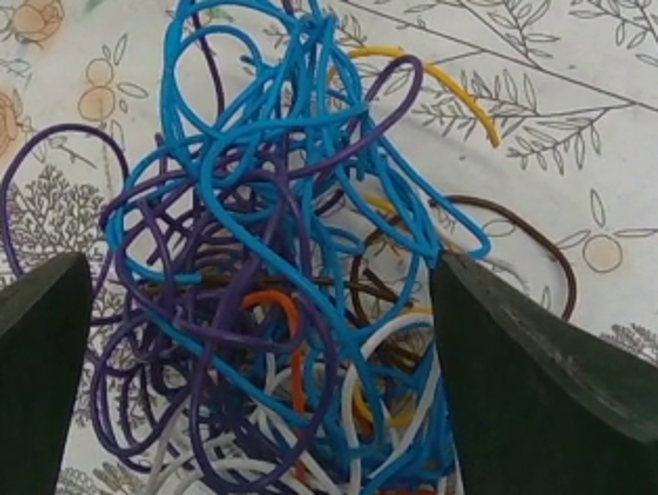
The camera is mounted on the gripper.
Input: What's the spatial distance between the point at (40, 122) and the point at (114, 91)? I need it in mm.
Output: 27
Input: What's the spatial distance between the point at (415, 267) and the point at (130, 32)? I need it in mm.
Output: 119
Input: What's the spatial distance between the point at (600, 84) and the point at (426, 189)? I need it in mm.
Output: 52
